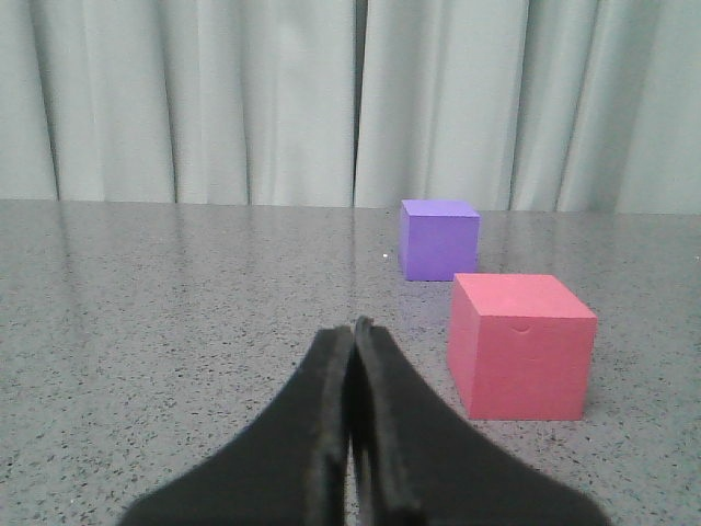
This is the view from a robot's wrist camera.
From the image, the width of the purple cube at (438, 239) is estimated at seven centimetres.
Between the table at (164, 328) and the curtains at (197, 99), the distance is thirty-nine centimetres.
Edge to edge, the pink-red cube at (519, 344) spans nine centimetres.
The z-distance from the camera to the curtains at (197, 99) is sixty-eight centimetres.
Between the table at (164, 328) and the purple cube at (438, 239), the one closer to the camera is the table.
